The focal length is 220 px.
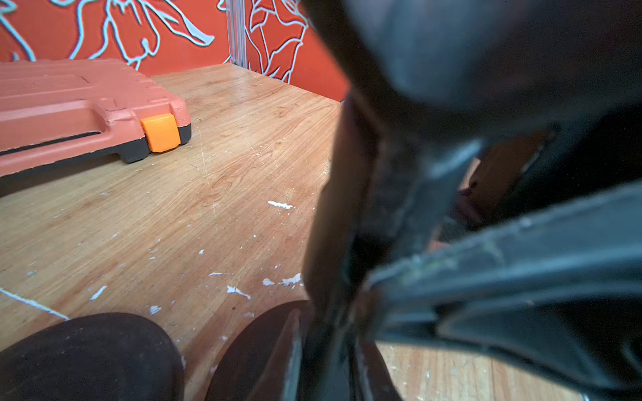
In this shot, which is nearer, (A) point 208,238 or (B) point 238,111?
(A) point 208,238

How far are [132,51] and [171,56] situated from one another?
83mm

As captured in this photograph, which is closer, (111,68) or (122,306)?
(122,306)

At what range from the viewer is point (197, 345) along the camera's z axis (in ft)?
0.500

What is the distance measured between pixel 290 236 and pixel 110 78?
0.309 meters

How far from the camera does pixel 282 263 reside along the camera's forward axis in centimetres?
20.8

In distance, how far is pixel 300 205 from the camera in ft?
0.880

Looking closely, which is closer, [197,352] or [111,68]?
[197,352]

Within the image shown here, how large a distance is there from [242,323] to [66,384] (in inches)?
3.44

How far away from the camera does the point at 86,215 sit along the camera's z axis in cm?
20.8

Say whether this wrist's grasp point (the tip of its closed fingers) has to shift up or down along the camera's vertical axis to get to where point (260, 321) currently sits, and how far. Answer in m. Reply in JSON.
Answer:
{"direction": "down", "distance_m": 0.038}

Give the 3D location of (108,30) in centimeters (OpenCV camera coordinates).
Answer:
(-39.7, -27.9, 41.1)

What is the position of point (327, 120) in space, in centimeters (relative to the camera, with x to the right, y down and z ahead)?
(0.6, -14.4, 46.8)

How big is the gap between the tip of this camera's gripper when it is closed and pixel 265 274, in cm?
11.6

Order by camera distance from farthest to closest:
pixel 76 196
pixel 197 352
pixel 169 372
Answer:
pixel 76 196, pixel 197 352, pixel 169 372

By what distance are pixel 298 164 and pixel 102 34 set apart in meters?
0.437

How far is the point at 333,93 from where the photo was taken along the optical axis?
644 mm

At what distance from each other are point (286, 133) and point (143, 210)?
0.233 meters

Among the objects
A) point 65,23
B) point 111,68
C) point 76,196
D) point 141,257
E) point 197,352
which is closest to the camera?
point 197,352

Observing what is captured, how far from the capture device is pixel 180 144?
308 millimetres

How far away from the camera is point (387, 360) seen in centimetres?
16.6

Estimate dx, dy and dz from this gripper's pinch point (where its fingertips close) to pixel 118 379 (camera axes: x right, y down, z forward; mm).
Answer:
(-110, 42, 24)

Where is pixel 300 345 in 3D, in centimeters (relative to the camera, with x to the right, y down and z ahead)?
(-0.8, 4.9, 7.8)

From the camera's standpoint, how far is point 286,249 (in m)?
0.220

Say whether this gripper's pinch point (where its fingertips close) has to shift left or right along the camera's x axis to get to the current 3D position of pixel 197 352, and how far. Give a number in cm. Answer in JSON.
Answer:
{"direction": "left", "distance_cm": 8.5}

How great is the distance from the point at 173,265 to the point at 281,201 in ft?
0.392

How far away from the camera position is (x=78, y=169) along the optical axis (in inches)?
9.70
